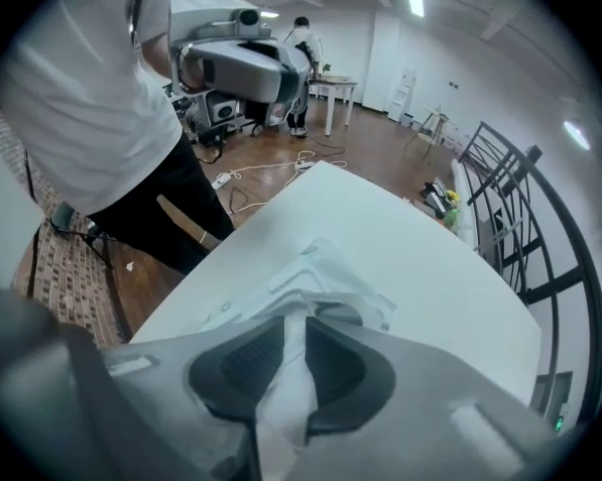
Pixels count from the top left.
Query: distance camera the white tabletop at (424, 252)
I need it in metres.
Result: 0.20
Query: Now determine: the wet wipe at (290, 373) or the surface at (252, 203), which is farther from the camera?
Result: surface at (252, 203)
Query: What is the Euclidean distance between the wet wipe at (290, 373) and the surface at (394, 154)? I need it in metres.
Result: 2.62
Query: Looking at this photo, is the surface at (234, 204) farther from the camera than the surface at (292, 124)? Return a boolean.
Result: false
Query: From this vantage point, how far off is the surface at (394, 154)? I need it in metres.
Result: 1.87
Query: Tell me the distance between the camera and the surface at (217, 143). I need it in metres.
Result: 1.78
